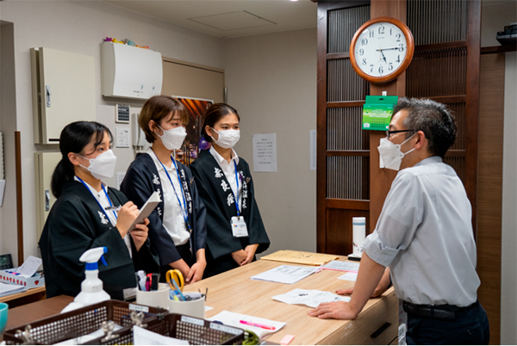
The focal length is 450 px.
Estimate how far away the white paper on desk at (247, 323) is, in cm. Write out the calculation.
Endpoints: (210, 317), (277, 331)
Real span ~ 22.4 cm
Span in pixels = sqrt((277 - 210)**2 + (331 - 317)**2) = 68 px
Distance from the camera = focal length * real span / span in pixels = 450 * 22.4 / 68 = 148.2 cm
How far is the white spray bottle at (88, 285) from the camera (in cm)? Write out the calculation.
Endpoints: (105, 247), (61, 312)
Real span ~ 20.0 cm
Span in pixels = sqrt((105 - 61)**2 + (312 - 247)**2) = 78 px
Distance from the camera = focal length * real span / span in pixels = 450 * 20.0 / 78 = 115.4 cm
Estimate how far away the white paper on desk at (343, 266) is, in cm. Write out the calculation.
Endpoints: (323, 265), (358, 268)
Real span ~ 18.1 cm
Span in pixels = sqrt((358 - 323)**2 + (268 - 265)**2) = 35 px
Distance from the camera = focal length * real span / span in pixels = 450 * 18.1 / 35 = 232.7 cm
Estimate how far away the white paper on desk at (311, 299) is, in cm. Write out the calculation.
Endpoints: (273, 296), (348, 301)
Real span ~ 29.2 cm
Span in pixels = sqrt((348 - 273)**2 + (301 - 296)**2) = 75 px
Distance from the camera = focal length * real span / span in pixels = 450 * 29.2 / 75 = 175.2 cm
